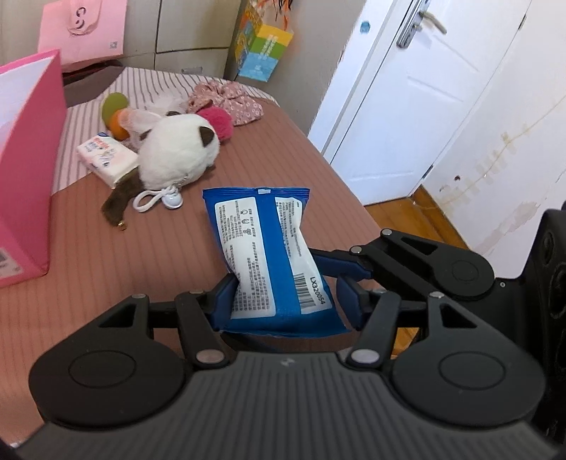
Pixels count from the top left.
Q: Tell me the distance between the surface at (x=200, y=274) and the white plush toy seen at (x=180, y=152). [cm]
A: 10.8
Q: Give the 3D distance separating the bed seen at (x=106, y=248) and the floral cloth seen at (x=234, y=101). [cm]
A: 25.9
Q: Checking: how far is the surface at (x=165, y=224) from the small tissue pack seen at (x=106, y=156), in cm?
A: 10.7
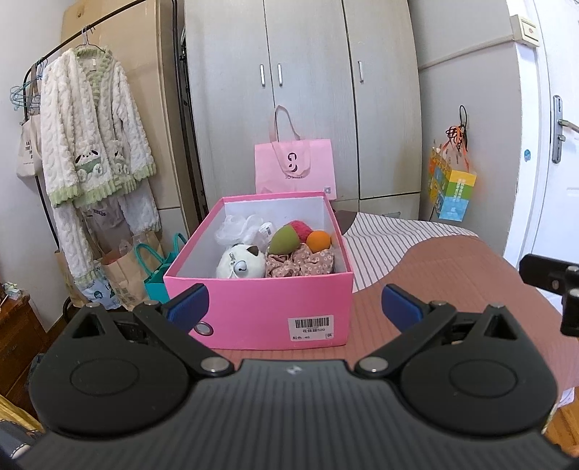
Q: Tell me the distance between the brown-pink ribbed mat seen at (x=452, y=274) and the grey wardrobe seen at (x=308, y=90). [cm]
A: 93.4
Q: Give the 3D distance separating the surface at (x=423, y=215) and the surface at (x=309, y=114). [cm]
A: 77.9
Q: Checking: how far is the surface at (x=420, y=192) from the surface at (x=223, y=188), in cm?
A: 96.3
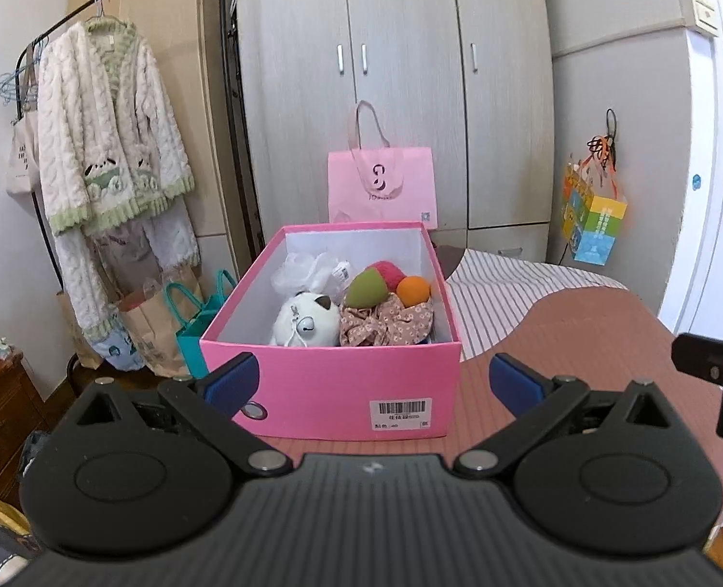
Q: Tell me the distance between the orange ball seen at (x=414, y=288) and the white plush toy seen at (x=309, y=319). [cm]
A: 12.8
Q: Give the 3D distance separating the pink box seen at (x=319, y=384) and the green ball seen at (x=365, y=288). [cm]
A: 16.3
Q: Checking: how far is the surface at (x=207, y=429) from the surface at (x=94, y=363), in cm?
A: 154.2
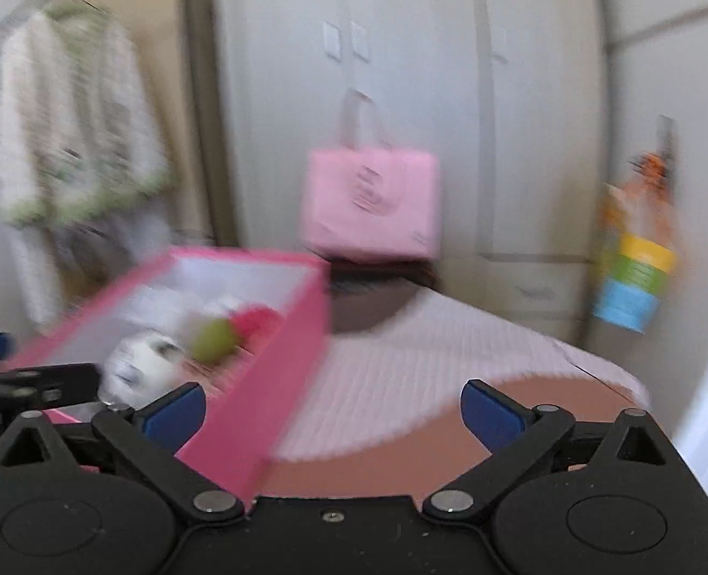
Q: Tell me the distance between the surface at (x=147, y=298) and the box seen at (x=262, y=388). [cm]
A: 22.2
Q: Give the 3D distance separating the surface at (x=41, y=357) and the surface at (x=94, y=13). [cm]
A: 111.0
Q: Checking: how far is the surface at (x=206, y=90) from the surface at (x=387, y=426), in cm?
A: 120.0
